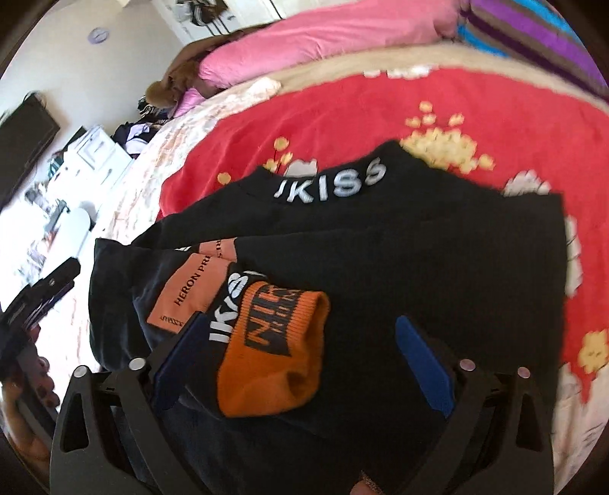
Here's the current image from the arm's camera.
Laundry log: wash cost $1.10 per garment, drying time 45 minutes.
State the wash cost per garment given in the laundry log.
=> $1.10
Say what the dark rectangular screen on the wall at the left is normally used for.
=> Watching programmes or videos
From the camera's point of view, is the collar at (327, 183) or the spot at pixel (381, 98) farther away?
=> The spot at pixel (381, 98).
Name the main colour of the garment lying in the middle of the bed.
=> Black
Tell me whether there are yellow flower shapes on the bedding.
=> Yes, there are
What's the camera's distance to the orange knitted cuff at (273, 353) in millimeters?
=> Approximately 120 mm.
